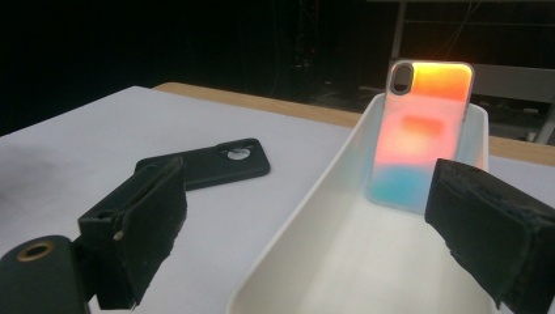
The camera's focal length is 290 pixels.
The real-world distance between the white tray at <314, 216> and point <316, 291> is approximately 0.072 m.
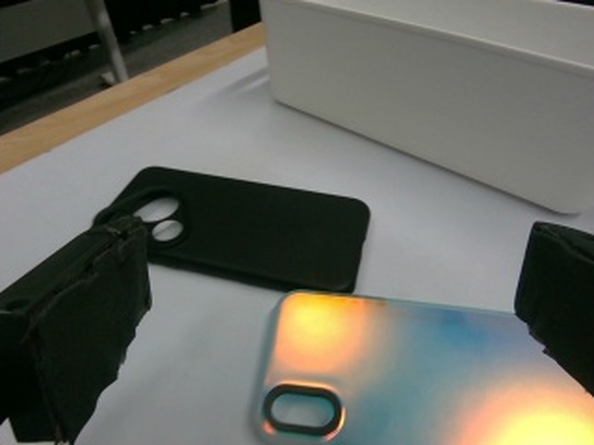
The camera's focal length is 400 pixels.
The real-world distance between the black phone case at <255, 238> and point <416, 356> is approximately 0.109 m.
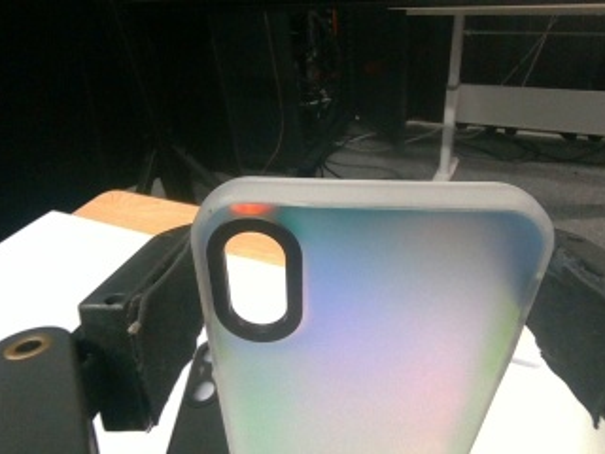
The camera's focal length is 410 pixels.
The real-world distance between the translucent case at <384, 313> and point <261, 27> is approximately 1.407 m.
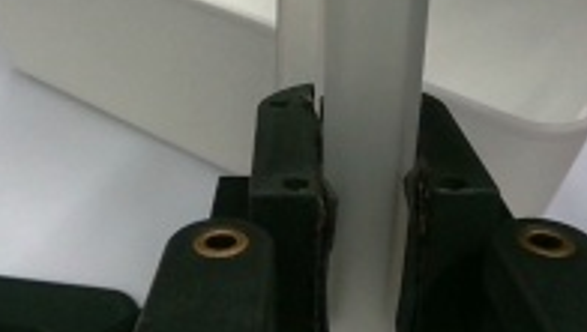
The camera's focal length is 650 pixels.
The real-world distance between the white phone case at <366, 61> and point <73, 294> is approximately 0.198 m.
